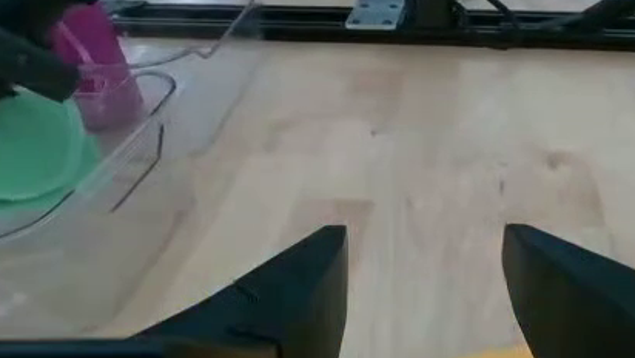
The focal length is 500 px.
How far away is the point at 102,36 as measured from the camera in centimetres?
40.8

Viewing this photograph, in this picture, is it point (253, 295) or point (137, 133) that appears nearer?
point (253, 295)

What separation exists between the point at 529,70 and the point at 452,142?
15.0 centimetres

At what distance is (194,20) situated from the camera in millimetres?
564

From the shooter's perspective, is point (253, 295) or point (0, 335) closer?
point (253, 295)

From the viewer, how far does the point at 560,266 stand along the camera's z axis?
3.03 inches

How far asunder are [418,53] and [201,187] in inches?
10.77

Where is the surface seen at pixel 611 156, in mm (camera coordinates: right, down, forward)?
(232, -17, 373)

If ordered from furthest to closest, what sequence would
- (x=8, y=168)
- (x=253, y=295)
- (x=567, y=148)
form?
(x=567, y=148)
(x=8, y=168)
(x=253, y=295)

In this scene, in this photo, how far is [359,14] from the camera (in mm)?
524

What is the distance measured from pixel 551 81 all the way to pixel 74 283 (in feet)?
1.404

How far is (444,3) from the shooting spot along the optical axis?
0.482m

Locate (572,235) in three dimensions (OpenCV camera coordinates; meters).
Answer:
(0.168, 0.037, 0.314)

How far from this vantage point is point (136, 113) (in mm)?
448

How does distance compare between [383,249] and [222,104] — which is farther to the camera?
[222,104]

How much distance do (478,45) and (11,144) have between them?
42.6 cm

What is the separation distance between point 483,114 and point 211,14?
0.324 meters

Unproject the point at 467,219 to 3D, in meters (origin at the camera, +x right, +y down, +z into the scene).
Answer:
(0.103, 0.028, 0.334)

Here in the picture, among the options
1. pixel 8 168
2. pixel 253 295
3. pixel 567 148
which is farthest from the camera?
pixel 567 148

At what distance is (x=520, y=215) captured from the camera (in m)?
0.333

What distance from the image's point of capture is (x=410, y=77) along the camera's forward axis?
478 millimetres

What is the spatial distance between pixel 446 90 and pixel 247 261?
0.254 m

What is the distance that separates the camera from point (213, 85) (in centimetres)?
48.6
